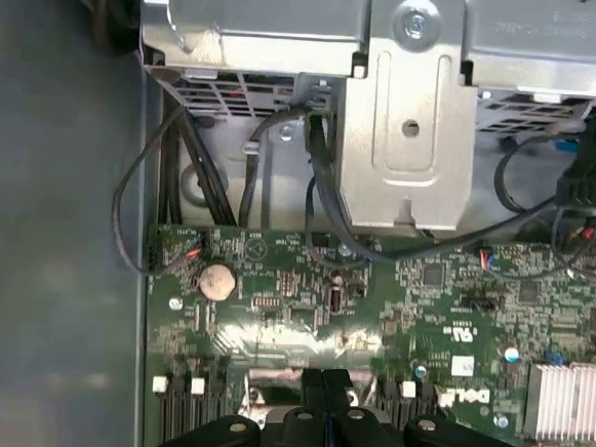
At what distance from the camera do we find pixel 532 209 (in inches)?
8.59

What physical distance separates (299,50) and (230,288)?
0.434ft

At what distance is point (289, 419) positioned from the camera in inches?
4.34

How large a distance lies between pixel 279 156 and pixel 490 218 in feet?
0.44

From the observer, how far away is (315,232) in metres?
0.23

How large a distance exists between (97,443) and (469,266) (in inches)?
8.43

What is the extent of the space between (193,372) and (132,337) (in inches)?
1.61

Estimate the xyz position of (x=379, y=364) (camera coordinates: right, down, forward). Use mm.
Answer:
(48, 84, 239)

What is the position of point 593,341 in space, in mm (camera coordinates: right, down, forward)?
(180, 72, 243)

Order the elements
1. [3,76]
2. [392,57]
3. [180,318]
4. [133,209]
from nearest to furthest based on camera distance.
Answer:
[3,76], [392,57], [133,209], [180,318]

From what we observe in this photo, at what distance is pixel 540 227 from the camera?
250mm

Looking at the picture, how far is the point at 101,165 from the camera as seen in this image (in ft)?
0.57

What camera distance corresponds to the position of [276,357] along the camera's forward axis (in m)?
0.24

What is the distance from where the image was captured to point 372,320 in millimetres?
238

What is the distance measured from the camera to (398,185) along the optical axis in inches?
5.90

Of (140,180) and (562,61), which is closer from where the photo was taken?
(562,61)

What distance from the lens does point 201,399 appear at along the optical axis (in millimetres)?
233

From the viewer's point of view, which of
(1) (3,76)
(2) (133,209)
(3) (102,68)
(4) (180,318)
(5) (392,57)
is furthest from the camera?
(4) (180,318)

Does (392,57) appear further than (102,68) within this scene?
No

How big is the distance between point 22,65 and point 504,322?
0.26 metres

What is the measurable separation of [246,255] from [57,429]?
119 millimetres

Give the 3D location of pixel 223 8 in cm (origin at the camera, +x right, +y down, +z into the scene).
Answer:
(-2.7, -7.6, 14.5)

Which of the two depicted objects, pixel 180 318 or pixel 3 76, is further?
pixel 180 318
